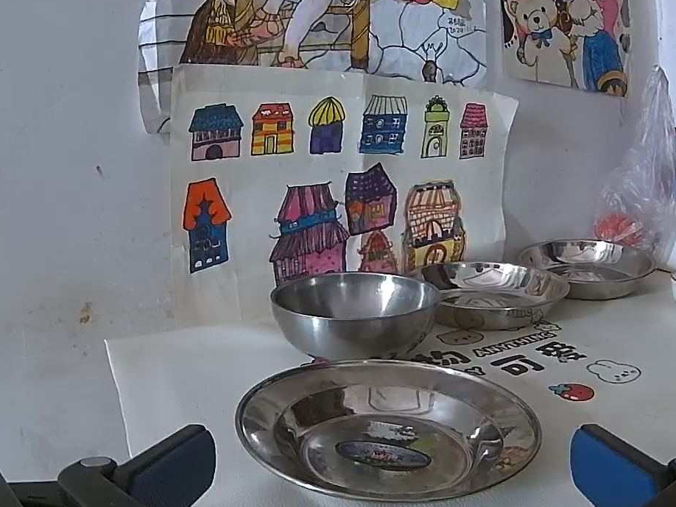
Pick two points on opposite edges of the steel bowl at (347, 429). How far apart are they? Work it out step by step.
Physical size ≈ 15.5 cm
Opposite edges: (237, 426), (541, 436)
Size in the image = √((541 − 237)² + (436 − 426)²) = 304 px
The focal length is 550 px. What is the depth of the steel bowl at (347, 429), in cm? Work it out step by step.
Distance from the camera = focal length × physical size / size in the image = 550 × 15.5 / 304 = 28.0 cm
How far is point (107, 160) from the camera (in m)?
0.413
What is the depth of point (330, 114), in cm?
50.5
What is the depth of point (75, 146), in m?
0.395
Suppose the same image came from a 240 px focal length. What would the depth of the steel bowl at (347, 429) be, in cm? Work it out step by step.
Distance from the camera = focal length × physical size / size in the image = 240 × 15.5 / 304 = 12.2 cm
